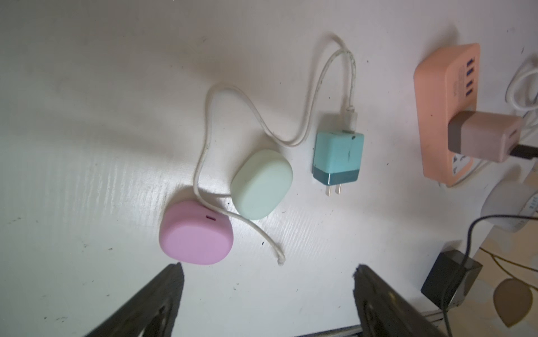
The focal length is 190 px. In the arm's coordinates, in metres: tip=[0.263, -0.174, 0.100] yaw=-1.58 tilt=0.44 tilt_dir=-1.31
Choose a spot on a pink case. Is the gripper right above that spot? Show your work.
Pink case: pixel (195, 236)
Going straight down, the gripper lands at: (233, 207)
Offset right in the picture ≈ -0.031 m
Offset up in the picture ≈ -0.013 m
Picture right, in the arm's axes = (cos(yaw), sin(yaw)) = (cos(-1.58), sin(-1.58)) = (-0.009, -1.000)
Picture up, in the arm's axes = (-sin(yaw), cos(yaw)) = (1.000, -0.009)
Move = offset right × picture right + offset up × picture up = -0.031 × (-0.009, -1.000) + (-0.013) × (1.000, -0.009) = (-0.013, 0.031) m
New position = tip + move = (0.263, -0.174) + (-0.013, 0.031) = (0.250, -0.143) m
Distance to move = √((-0.013)² + 0.031²) = 0.034 m
Lined up (within 0.02 m)? 0.034 ≥ 0.02, so no
